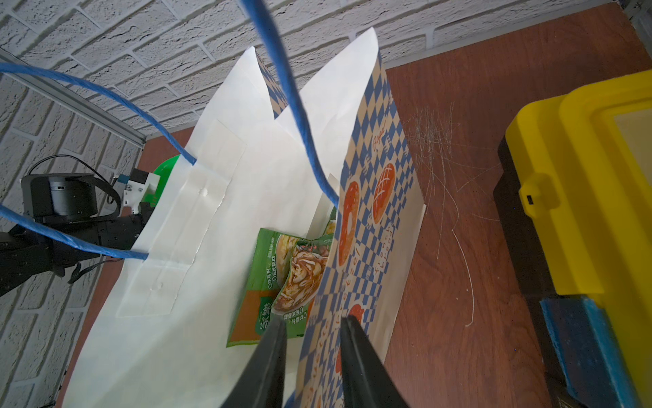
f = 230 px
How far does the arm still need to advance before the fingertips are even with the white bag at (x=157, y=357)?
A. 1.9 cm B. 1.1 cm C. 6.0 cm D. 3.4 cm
C
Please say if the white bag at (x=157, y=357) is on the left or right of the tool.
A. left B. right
A
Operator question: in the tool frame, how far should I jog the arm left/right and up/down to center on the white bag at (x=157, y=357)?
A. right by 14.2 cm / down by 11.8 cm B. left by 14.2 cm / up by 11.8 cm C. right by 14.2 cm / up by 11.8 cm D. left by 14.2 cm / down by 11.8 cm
D
